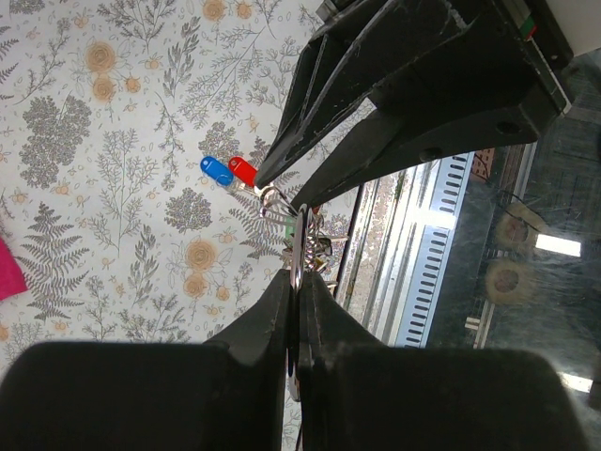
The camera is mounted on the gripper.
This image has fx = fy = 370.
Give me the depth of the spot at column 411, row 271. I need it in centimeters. Roughly 47.9 cm
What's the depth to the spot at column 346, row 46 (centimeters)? Roughly 16.9 cm
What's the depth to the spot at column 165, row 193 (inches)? Roughly 18.8 in
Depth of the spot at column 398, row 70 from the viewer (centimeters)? Roughly 13.1 cm
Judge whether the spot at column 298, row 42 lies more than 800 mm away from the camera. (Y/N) N
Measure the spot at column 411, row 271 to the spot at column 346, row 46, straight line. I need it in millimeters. Roughly 361 mm
